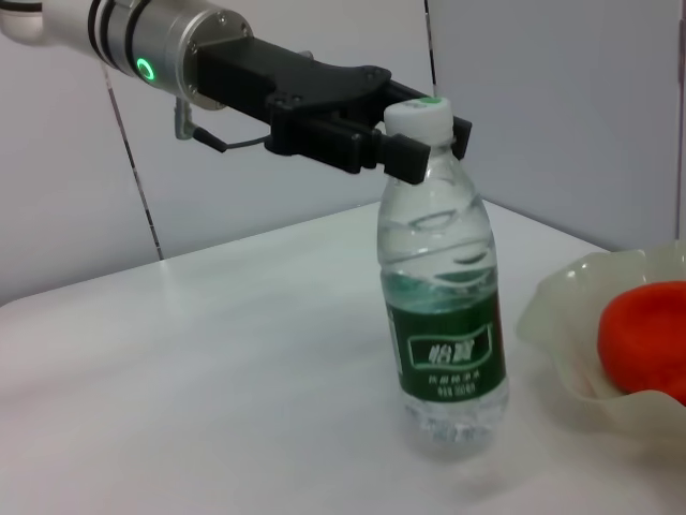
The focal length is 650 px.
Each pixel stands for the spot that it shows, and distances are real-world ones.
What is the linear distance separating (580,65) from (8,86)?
597 mm

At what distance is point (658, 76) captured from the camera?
52.6 centimetres

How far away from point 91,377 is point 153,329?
0.272 ft

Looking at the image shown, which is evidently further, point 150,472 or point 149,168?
point 149,168

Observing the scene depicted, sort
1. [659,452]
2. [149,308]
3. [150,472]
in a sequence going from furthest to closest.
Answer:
[149,308], [150,472], [659,452]

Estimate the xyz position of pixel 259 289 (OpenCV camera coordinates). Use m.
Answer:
(-0.096, 0.032, 0.686)

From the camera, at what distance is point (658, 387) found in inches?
15.40

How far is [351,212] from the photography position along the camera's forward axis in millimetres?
874

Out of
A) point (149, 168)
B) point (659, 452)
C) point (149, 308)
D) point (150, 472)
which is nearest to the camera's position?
point (659, 452)

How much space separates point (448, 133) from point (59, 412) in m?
0.394

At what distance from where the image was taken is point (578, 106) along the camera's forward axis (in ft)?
2.044

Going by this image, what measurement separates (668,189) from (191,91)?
401 millimetres

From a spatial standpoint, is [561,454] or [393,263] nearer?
[393,263]

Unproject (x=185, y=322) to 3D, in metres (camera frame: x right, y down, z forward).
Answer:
(-0.161, 0.062, 0.639)

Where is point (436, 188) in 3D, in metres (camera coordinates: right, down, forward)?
(0.042, -0.035, 0.318)

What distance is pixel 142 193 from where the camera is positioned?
0.803 m

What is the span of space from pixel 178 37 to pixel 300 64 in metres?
0.068

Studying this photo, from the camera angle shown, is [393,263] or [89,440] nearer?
[393,263]

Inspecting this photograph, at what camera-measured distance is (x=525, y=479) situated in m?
0.375

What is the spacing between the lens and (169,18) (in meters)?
0.359

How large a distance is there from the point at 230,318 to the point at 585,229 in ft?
1.207

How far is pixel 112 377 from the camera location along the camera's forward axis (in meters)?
0.563

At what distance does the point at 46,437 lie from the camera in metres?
0.494
